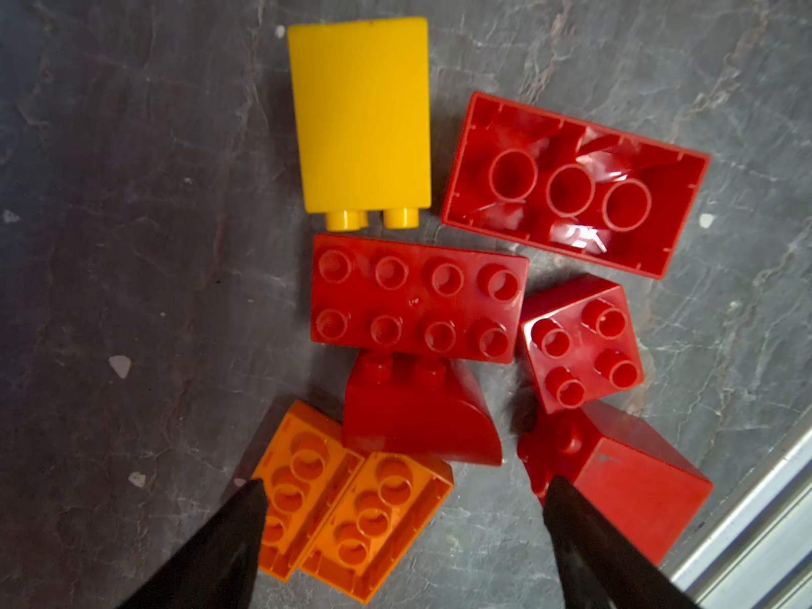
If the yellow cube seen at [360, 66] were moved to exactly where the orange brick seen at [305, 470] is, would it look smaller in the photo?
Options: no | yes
yes
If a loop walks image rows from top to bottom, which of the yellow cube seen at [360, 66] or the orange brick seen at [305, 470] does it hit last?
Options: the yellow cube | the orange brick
the orange brick
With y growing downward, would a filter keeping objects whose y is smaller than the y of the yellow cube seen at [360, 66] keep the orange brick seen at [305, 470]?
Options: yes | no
no
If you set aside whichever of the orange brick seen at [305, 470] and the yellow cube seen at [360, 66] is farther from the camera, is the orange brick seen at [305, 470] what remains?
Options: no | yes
no
